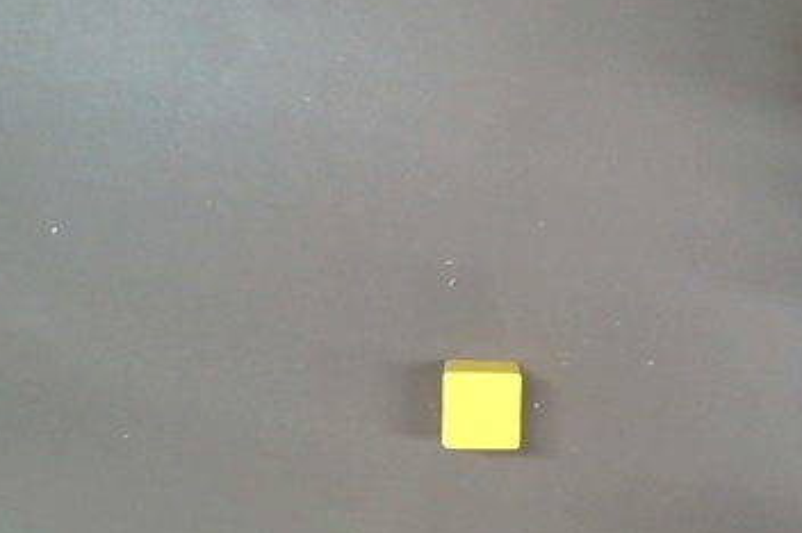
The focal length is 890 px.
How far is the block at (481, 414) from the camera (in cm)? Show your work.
True size: about 5.6 cm
Edges: (481, 361), (481, 449)
Size in the image = 449 - 361 = 88 px
Distance = focal length * true size / size in the image = 890 * 5.6 / 88 = 56.6 cm
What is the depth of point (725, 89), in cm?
59.8
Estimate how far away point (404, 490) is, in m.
0.61
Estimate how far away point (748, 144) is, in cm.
60.1
